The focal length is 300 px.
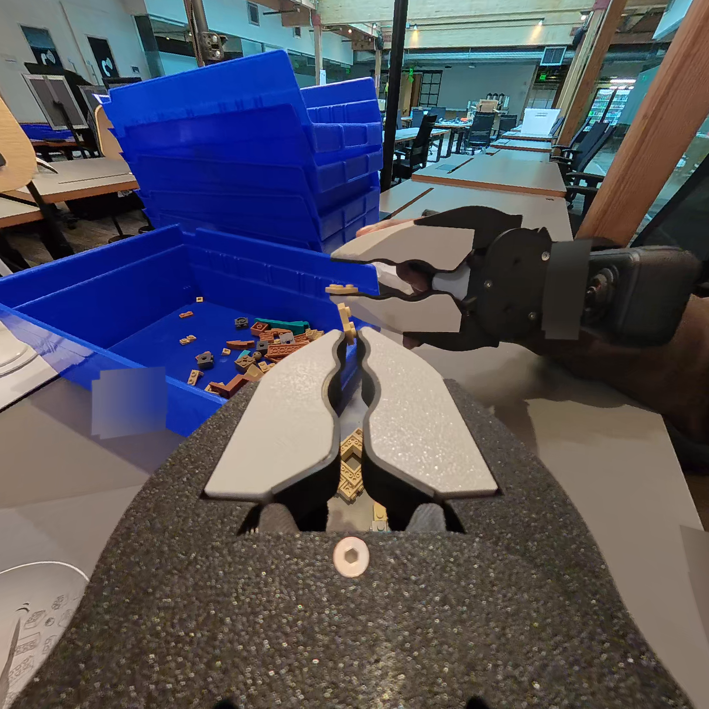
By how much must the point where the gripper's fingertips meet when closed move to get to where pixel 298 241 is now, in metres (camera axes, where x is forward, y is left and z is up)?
(0.214, 0.067, 0.126)

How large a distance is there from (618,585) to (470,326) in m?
0.188

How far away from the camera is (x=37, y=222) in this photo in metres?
1.253

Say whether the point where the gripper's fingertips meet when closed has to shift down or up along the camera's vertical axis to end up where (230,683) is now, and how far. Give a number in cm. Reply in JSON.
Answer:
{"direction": "down", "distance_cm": 5.1}

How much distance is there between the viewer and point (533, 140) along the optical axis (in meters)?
4.409

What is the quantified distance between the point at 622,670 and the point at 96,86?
359.3cm

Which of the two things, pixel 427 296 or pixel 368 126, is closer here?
pixel 427 296

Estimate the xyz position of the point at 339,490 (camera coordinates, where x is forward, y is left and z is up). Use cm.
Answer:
(22.3, 1.1, -10.2)

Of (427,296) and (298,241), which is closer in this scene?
(427,296)

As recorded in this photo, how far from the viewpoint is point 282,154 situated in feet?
1.010

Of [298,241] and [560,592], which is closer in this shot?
[560,592]

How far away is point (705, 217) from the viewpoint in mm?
1041

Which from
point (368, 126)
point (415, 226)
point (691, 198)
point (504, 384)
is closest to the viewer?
point (415, 226)

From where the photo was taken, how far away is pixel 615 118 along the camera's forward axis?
434.1 cm

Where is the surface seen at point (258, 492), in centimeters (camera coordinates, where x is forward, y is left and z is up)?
(6.3, 2.0, -2.9)

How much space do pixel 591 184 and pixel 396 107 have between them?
1518mm

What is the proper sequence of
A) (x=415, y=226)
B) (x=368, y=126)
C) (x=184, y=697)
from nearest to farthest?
1. (x=184, y=697)
2. (x=415, y=226)
3. (x=368, y=126)

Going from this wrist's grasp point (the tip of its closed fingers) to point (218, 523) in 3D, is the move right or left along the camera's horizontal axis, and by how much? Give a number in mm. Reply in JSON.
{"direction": "left", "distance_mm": 26}

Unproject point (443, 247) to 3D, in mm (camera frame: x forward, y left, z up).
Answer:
(191, -57, 69)

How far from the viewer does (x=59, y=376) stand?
0.313m

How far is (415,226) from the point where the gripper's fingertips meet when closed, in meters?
0.091

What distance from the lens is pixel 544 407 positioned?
0.991 ft

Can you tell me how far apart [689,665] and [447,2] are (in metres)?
7.239

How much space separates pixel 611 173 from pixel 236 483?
183.5 centimetres

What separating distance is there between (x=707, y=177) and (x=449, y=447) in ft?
5.762

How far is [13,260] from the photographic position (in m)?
1.282

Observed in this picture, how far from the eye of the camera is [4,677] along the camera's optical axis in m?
0.147
